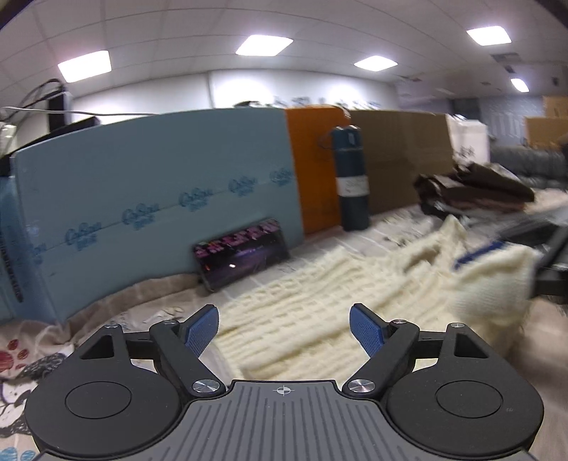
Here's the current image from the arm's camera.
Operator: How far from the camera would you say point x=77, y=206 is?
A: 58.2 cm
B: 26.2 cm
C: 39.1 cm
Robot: B
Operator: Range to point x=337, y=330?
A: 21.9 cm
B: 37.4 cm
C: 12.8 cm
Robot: A
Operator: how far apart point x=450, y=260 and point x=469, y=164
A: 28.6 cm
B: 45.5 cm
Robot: A
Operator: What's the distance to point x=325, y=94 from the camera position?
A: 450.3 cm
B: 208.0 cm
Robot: A
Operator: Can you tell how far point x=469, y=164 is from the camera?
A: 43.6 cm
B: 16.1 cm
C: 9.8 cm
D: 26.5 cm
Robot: A
